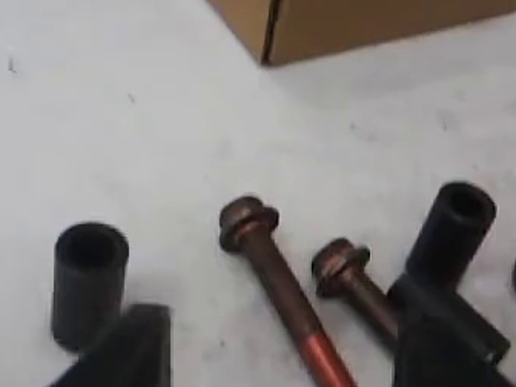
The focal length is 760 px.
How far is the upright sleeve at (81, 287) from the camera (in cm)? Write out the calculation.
True size ≈ 1.6 cm
Edge pixels: (53, 286), (122, 289)
Apparent size = √((122 - 53)² + (289 - 286)²) = 69 px
Depth = focal length · true size / apparent size = 760 · 1.6 / 69 = 17.6 cm
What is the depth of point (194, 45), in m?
0.302
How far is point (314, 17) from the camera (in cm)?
29.5
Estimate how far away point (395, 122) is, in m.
0.289
